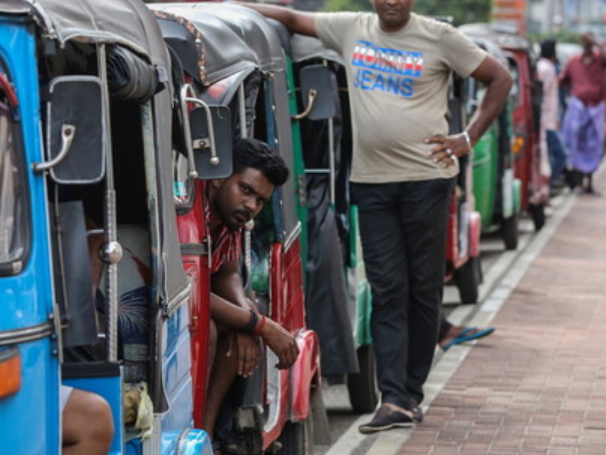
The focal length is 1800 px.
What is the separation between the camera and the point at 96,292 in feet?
16.3

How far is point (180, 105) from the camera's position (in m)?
5.70

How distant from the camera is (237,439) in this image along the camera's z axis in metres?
6.62

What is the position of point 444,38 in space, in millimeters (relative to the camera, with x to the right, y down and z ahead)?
(663, -884, 8403)

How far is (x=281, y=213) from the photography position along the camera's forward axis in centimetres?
730

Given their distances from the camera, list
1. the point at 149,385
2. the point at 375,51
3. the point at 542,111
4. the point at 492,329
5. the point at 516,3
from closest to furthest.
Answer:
the point at 149,385 → the point at 375,51 → the point at 492,329 → the point at 542,111 → the point at 516,3

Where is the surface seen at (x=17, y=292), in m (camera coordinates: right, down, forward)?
(-0.69, 0.16, 4.33)

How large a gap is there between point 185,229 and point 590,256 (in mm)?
11800

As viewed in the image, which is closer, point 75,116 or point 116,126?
point 75,116

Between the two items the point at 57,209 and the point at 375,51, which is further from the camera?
the point at 375,51

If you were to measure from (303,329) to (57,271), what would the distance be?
3.06m

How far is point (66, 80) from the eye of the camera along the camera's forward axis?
4375 mm

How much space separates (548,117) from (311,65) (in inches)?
512

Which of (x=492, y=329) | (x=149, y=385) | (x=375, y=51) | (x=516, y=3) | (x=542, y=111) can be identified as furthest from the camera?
(x=516, y=3)

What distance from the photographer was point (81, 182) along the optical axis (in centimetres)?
438

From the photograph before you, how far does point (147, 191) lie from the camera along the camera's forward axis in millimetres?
5183

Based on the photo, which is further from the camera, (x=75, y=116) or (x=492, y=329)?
(x=492, y=329)

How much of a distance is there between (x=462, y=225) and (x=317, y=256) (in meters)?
4.69

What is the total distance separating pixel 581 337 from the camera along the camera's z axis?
1212 cm

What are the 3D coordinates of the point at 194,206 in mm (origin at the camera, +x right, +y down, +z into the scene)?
(-366, -71, 6051)

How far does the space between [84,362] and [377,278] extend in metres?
3.86

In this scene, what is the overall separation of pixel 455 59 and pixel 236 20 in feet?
4.73

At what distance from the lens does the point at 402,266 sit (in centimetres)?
856
